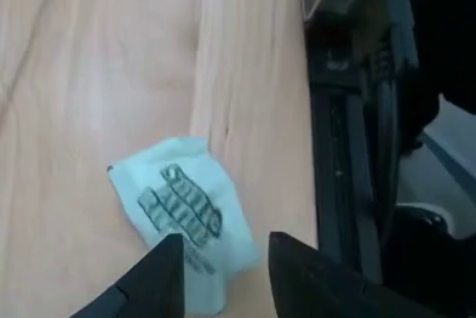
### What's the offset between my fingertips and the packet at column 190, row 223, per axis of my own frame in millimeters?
left by 9 millimetres / up by 3 millimetres / forward by 7 millimetres

